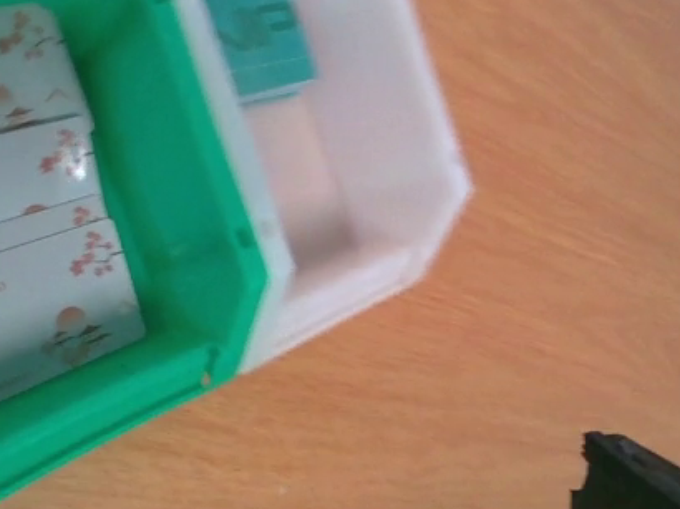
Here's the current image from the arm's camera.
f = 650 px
Tell me the distance between the camera and the teal card near (259, 35). Give it in centimeters. -> roughly 30.4 cm
What's the front-to-back distance from pixel (110, 465) to pixel (242, 450), relative to the camera, in centimeters? -> roughly 4.0 cm
What depth would a depth sensor at the camera report for pixel (674, 413), in centimeters? -> roughly 55.7 cm
Tell me the distance between the camera and pixel (622, 53). Give it in centimeters. -> roughly 58.0 cm
